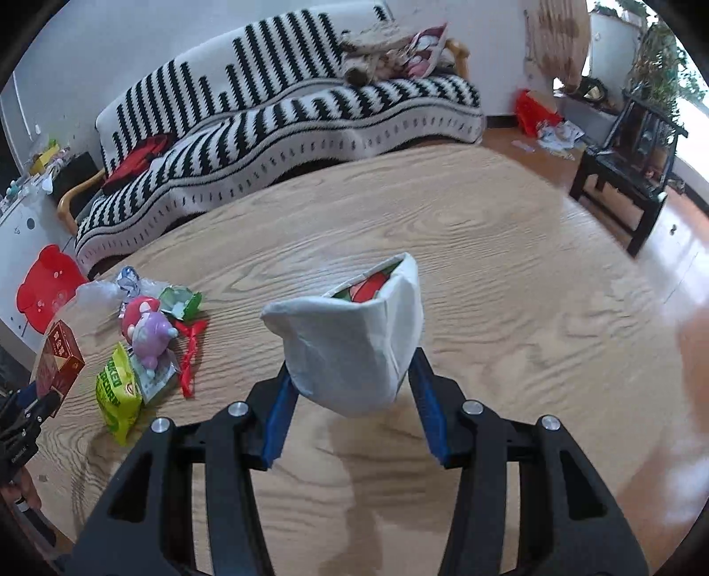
**Depth estimate for the small green carton at (180, 304), please. In inches, please. A rough figure will do.**
10 inches.

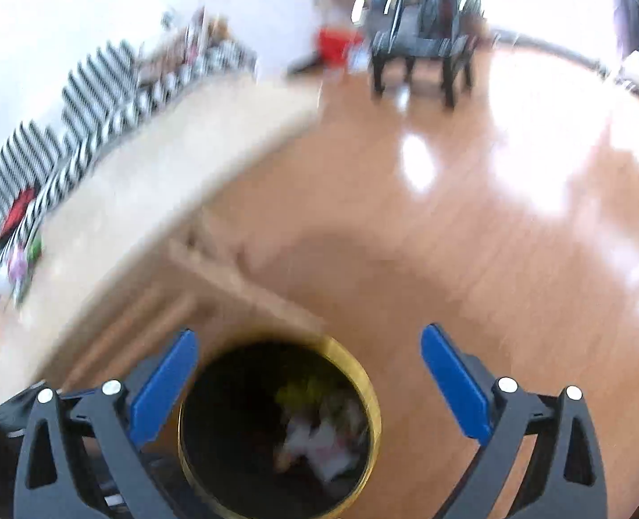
**Depth estimate for the orange-brown wooden floor at (465, 246), please. In inches, please. A rough figure will do.**
25 inches.

